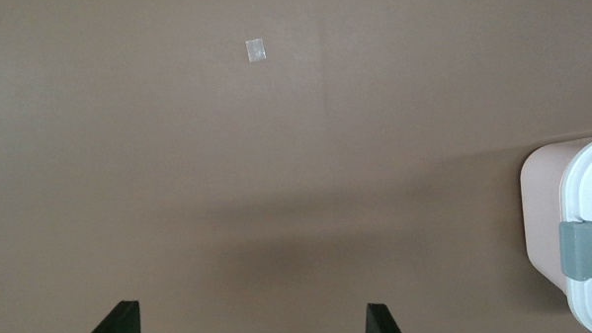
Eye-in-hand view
how far is the hand from the grey clip at the finger tips
No need to be exact. Tell me briefly. The Euclidean distance from the gripper fingertips to the grey clip is 40 centimetres.
